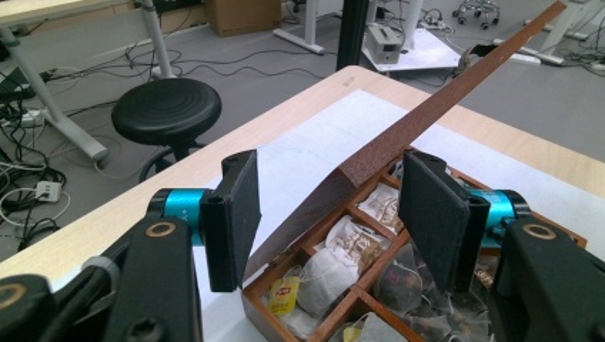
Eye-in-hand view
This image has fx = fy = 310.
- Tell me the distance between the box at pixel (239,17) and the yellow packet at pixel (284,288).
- Somewhere around 244.0 centimeters.
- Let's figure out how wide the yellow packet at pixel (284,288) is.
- 2.2 centimeters or so.
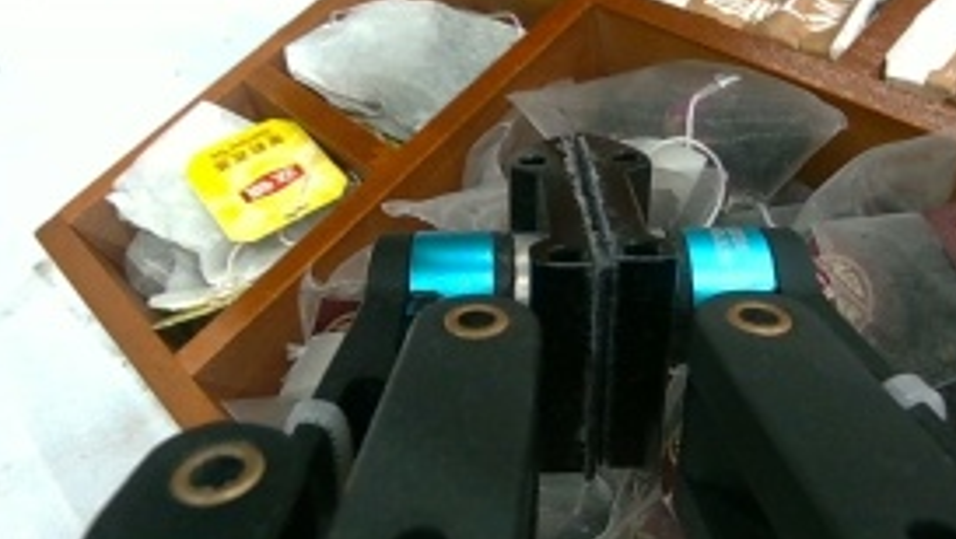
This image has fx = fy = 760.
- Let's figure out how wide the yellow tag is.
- 2.7 centimeters or so.
